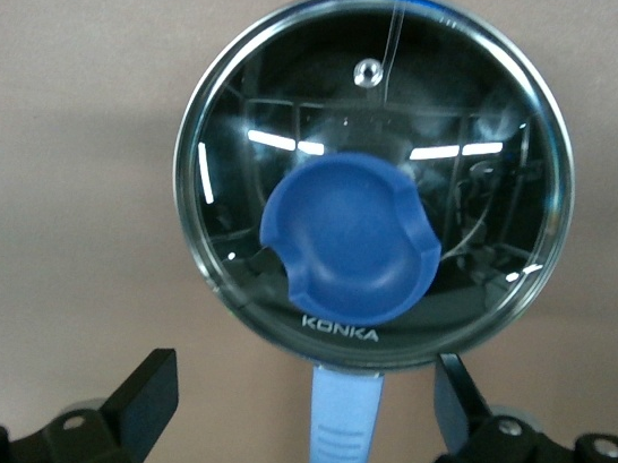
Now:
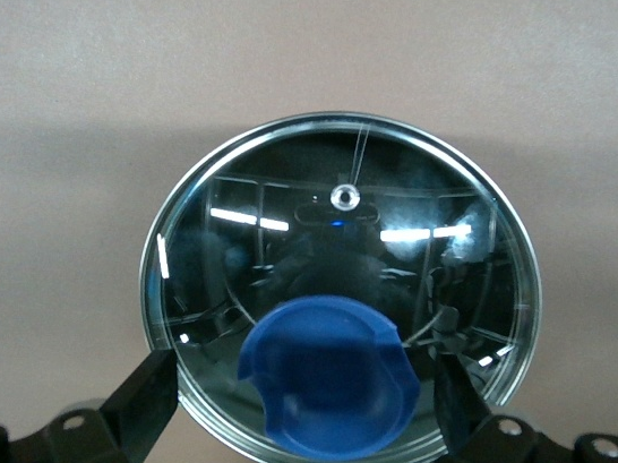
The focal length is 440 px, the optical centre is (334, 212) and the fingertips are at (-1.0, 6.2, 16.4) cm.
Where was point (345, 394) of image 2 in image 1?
[366, 259]
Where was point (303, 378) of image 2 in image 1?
[324, 243]
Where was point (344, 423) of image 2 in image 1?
[366, 289]
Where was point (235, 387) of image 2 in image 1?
[275, 296]
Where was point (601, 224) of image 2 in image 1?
out of view
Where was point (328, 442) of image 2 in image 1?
[350, 305]
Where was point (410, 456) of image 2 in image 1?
[436, 351]
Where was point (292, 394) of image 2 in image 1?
[314, 260]
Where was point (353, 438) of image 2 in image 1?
[375, 302]
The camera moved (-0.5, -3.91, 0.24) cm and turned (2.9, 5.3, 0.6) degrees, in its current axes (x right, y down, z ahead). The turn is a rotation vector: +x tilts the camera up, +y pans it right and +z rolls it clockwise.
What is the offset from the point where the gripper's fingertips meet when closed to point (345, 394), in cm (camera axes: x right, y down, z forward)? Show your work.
Match in image 1: (366, 259)
Lens distortion: small
Corrected for the turn = (366, 259) rotated by (-2.9, -5.3, -0.6) degrees = (326, 281)
Parallax in y = 281 − 394 = -113 px
Pixels from centre = 281 − 212 = 69 px
Depth = (focal length × move down − pixels from centre × move ahead) ÷ parallax = (440 × (-3.91) − 69 × 0.24) ÷ (-113) = (-1720.4 − 16.56) ÷ (-113) = -1736.96 ÷ (-113) = 15.4 cm
Right of the camera = (x − centre x) × depth ÷ focal length = (345 − 334) × 15.4 ÷ 440 = 0.4 cm
Down from the camera = (y − centre y) × depth ÷ focal length = (394 − 212) × 15.4 ÷ 440 = 6.4 cm
Offset = (right, down, depth) − fingertips = (0.4, 6.4, 15.4) − (-1.0, 6.2, 16.4) = (1.4, 0.2, -1.0) cm
If I closed now, would that point be between the fingertips? yes
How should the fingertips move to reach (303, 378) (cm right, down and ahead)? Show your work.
Match in image 1: (324, 243)
Lens distortion: small
Corrected for the turn = (324, 243) rotated by (-2.9, -5.3, -0.6) degrees = (283, 266)
Parallax in y = 266 − 378 = -112 px
Pixels from centre = 266 − 212 = 54 px
Depth = (focal length × move down − pixels from centre × move ahead) ÷ parallax = (440 × (-3.91) − 54 × 0.24) ÷ (-112) = (-1720.4 − 12.96) ÷ (-112) = -1733.36 ÷ (-112) = 15.5 cm
Right of the camera = (x − centre x) × depth ÷ focal length = (303 − 334) × 15.5 ÷ 440 = -1.1 cm
Down from the camera = (y − centre y) × depth ÷ focal length = (378 − 212) × 15.5 ÷ 440 = 5.8 cm
Offset = (right, down, depth) − fingertips = (-1.1, 5.8, 15.5) − (-1.0, 6.2, 16.4) = (-0.1, -0.4, -0.9) cm
If I closed now, would that point be between the fingertips? yes
